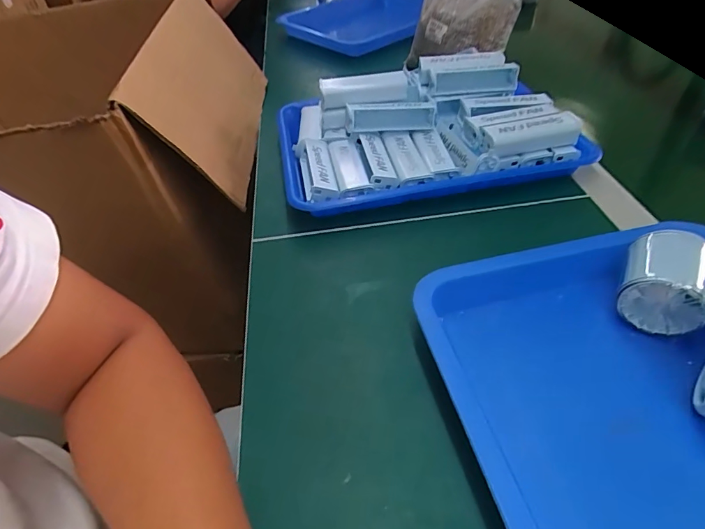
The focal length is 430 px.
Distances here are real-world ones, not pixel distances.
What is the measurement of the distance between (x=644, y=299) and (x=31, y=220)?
0.410 meters

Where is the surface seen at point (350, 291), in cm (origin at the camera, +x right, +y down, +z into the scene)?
(-0.2, 2.4, 38.1)

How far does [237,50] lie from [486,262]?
1.773 feet

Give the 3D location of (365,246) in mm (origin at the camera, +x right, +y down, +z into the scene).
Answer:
(13, -18, 425)

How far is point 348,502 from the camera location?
259 mm

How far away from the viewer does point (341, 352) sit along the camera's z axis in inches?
13.13

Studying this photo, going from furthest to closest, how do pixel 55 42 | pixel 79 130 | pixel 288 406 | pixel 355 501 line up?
pixel 55 42
pixel 79 130
pixel 288 406
pixel 355 501

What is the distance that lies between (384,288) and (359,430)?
0.129 metres

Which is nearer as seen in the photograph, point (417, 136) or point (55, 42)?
point (417, 136)

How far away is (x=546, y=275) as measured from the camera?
13.78 inches

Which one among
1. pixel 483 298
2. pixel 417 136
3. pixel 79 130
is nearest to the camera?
pixel 483 298

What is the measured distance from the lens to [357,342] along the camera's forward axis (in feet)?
1.119

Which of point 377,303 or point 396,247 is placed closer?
point 377,303

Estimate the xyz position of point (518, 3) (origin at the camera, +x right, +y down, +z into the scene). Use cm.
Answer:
(23.7, -37.2, 61.7)

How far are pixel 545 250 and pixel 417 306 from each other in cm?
12.2

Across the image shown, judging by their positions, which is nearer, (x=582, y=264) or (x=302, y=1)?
(x=582, y=264)

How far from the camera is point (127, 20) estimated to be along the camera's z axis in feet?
2.353

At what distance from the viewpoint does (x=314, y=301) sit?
37.4 centimetres

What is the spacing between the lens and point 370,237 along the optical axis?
1.428ft

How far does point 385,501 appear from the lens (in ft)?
0.848

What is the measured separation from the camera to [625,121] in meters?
1.026

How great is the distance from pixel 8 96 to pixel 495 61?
0.844 meters
